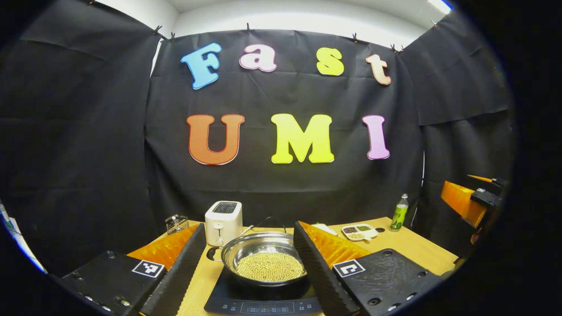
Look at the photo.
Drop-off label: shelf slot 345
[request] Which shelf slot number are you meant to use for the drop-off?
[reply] Slot 345
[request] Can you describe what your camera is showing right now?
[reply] A gripper's two fingers reach toward a metal pan of small yellowish pieces on a black cooktop, with a white toaster and a green bottle on the table and colourful letters on a black curtain behind.
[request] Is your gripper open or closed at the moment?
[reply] It is open.
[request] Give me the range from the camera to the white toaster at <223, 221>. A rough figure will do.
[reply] The camera sees the white toaster at <223, 221> at a depth of 22 in.
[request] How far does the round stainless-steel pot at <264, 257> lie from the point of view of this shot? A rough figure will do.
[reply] From where the picture was taken, the round stainless-steel pot at <264, 257> is about 18 in away.
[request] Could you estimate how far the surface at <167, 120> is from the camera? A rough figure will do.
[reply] The surface at <167, 120> sits 32 in from the camera.
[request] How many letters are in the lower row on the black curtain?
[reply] There are three letters in the lower row.
